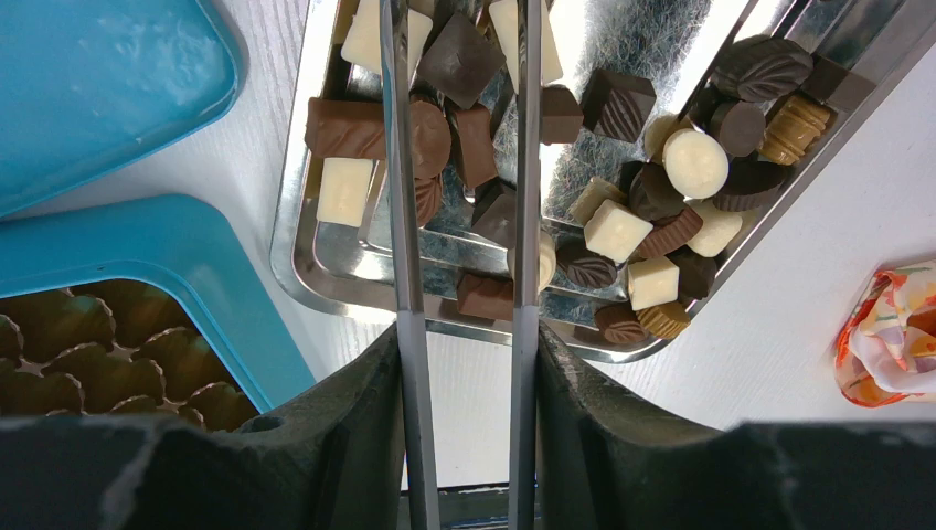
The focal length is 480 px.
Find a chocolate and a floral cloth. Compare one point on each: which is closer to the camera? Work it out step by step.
Chocolate: at (618, 99), depth ≈ 20.6 cm
Floral cloth: at (885, 345), depth ≈ 32.1 cm
Comparison: 20.6 < 32.1
Closer: chocolate
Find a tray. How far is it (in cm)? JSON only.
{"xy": [658, 41], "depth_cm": 20.7}
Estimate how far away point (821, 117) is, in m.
0.22
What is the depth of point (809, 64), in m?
0.21
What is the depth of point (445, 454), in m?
0.40
